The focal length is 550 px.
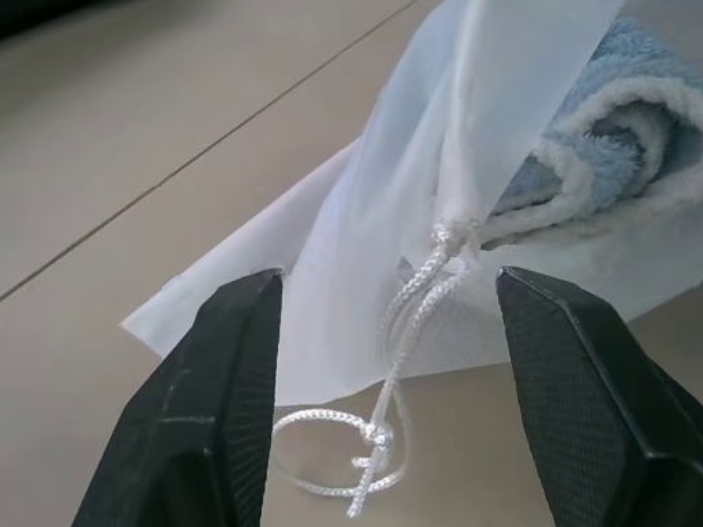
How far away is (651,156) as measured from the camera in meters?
0.11

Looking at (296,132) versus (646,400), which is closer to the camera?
(646,400)

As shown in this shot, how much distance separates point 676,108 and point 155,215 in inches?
7.75

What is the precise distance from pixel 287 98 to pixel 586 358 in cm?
27.1

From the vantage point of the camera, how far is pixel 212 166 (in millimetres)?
261

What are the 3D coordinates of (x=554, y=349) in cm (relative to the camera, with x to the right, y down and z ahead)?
(2.9, 1.2, 7.8)

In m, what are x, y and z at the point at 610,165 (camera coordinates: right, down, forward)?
(0.054, -0.021, 0.113)

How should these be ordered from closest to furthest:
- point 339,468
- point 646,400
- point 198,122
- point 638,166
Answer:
1. point 646,400
2. point 638,166
3. point 339,468
4. point 198,122

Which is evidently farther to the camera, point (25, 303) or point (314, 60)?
point (314, 60)

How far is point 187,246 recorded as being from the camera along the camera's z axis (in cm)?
22.6

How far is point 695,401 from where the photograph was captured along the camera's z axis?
0.06 m

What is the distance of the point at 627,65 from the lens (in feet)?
0.37

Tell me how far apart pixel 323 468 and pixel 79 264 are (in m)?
0.12

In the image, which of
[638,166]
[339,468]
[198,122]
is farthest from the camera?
[198,122]

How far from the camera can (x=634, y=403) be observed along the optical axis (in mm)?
62

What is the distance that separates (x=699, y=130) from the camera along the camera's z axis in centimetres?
10.9

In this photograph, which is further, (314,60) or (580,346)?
(314,60)

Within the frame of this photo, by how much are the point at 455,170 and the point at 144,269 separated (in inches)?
6.00

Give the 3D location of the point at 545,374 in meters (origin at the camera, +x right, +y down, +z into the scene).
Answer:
(0.029, 0.016, 0.081)

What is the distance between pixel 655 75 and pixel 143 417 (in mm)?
113

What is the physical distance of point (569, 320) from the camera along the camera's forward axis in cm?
7.4

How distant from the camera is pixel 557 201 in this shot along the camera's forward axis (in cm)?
11.7
